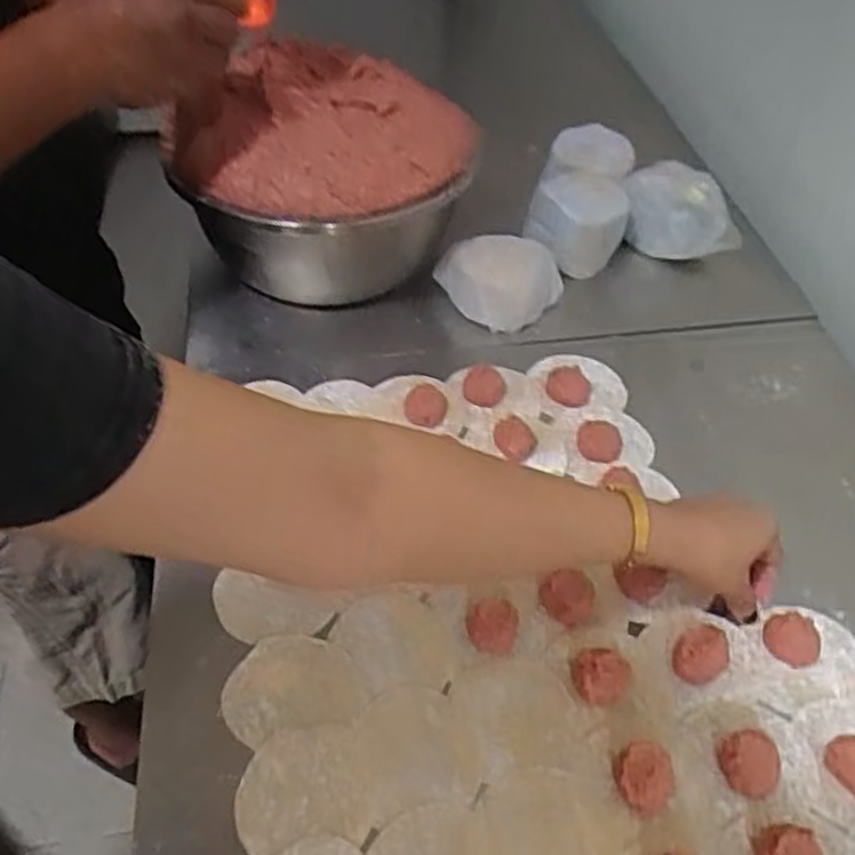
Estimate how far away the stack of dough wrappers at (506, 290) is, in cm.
75.2
